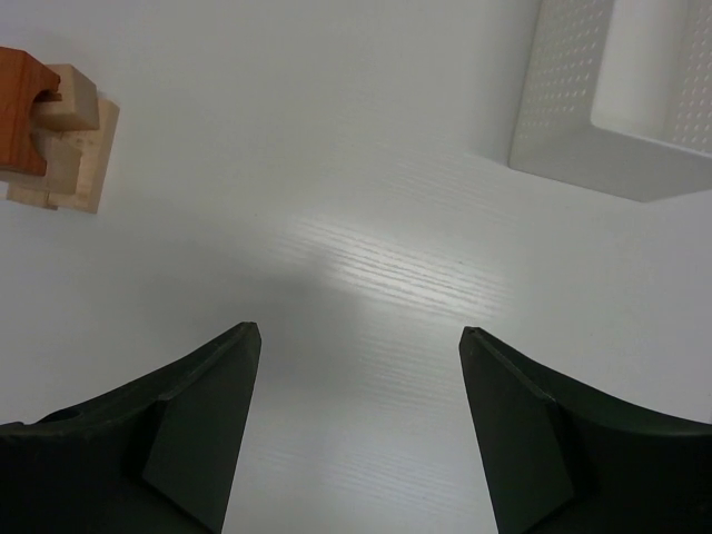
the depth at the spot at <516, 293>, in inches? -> ~12.8 inches
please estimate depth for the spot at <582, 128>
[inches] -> ~9.1 inches
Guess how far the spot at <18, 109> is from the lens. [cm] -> ~22.3 centimetres
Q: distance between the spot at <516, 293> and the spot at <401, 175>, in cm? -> ~12.2 centimetres
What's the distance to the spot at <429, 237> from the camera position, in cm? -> ~31.8 centimetres
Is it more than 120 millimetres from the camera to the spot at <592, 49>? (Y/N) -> Y
